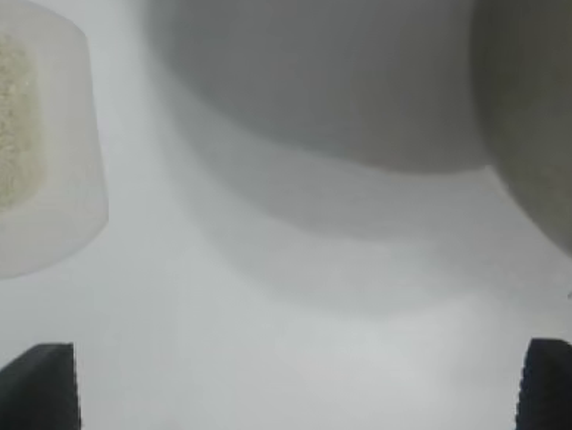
(1) At what distance from the camera does the surface at (452, 133) appear, in inches? Round it. Format: JSON
Solution: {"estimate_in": 14}
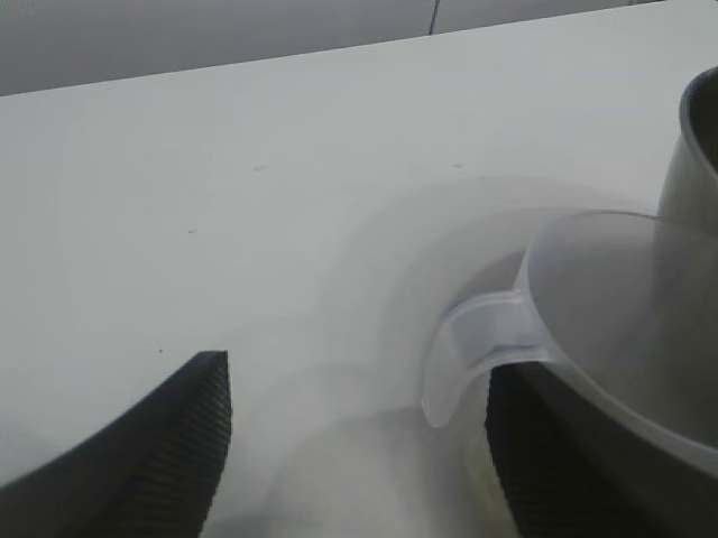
(2) At what distance from the camera does the surface at (330, 470) appear, in inches? Round it. Format: JSON
Solution: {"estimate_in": 7}
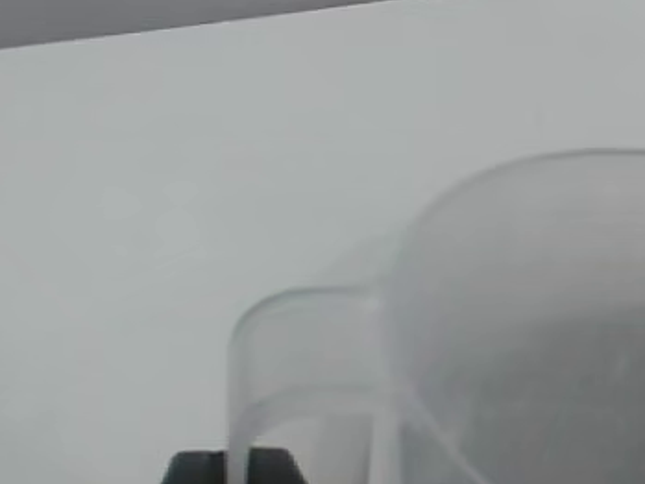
(3) At what distance from the camera does the surface at (15, 255) appear, in inches? Round it. Format: JSON
Solution: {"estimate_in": 13}
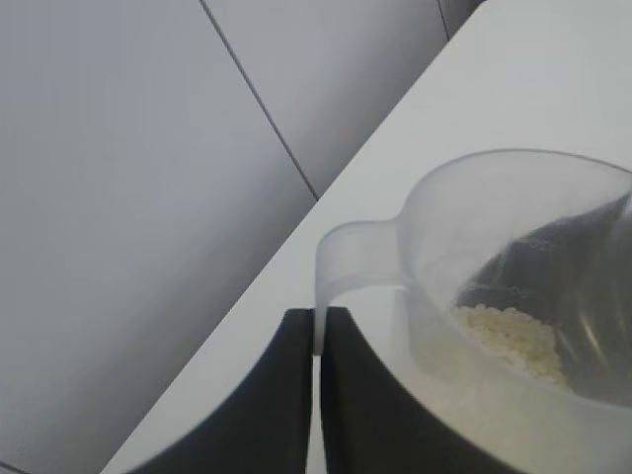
(4) At what distance from the camera does the surface at (191, 164) appear, in inches? Round it. Format: JSON
Solution: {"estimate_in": 21}
